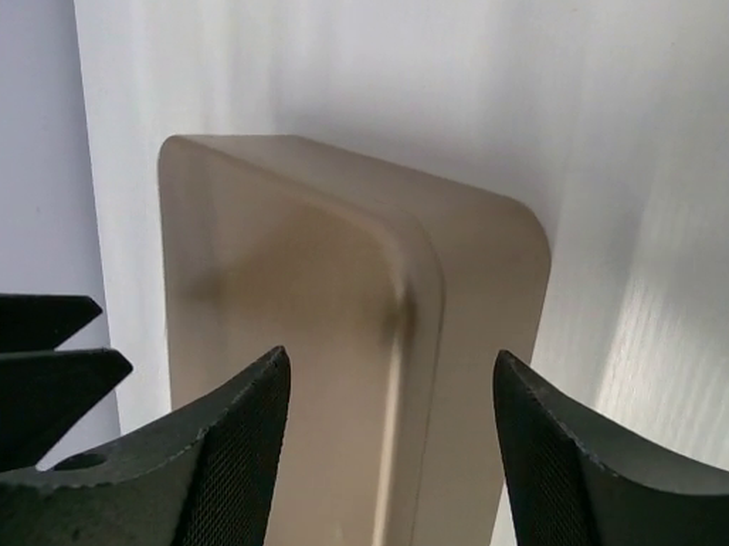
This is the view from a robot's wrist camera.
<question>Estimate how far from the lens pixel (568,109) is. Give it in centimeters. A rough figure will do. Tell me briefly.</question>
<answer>Pixel (568,109) appears at a camera distance of 17 cm.</answer>
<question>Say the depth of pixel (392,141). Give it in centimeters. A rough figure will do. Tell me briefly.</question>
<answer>Pixel (392,141) appears at a camera distance of 23 cm.</answer>
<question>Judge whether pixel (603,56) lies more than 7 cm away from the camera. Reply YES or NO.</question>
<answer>YES</answer>
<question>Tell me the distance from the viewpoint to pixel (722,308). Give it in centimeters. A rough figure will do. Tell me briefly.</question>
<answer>The depth of pixel (722,308) is 14 cm.</answer>
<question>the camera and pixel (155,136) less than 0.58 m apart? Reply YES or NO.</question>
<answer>YES</answer>
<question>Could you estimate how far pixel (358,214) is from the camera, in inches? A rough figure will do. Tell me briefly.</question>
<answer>The z-distance from the camera to pixel (358,214) is 6 in.</answer>
